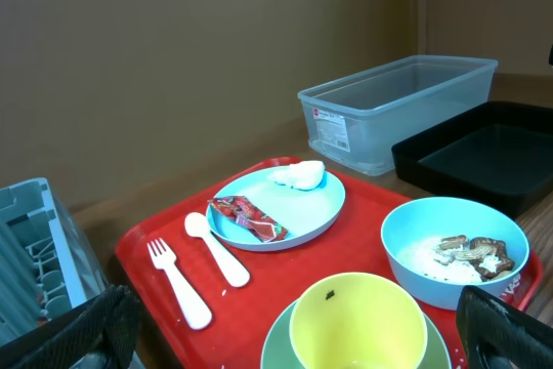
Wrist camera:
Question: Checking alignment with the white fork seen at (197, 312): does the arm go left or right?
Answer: left

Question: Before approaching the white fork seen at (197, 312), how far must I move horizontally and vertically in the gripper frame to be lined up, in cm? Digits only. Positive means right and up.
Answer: [-9.6, -17.4]

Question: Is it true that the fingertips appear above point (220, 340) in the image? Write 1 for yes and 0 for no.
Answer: 1

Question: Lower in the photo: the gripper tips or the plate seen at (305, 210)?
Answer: the gripper tips

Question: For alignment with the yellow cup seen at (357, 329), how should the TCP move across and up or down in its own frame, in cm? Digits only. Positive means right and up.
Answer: [4.1, -11.7]

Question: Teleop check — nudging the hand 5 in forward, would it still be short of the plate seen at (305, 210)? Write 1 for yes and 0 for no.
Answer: 1

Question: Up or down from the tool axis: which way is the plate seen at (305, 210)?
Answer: down

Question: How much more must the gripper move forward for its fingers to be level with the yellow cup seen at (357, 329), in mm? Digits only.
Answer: 91

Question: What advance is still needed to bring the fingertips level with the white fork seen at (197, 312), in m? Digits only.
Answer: 0.159

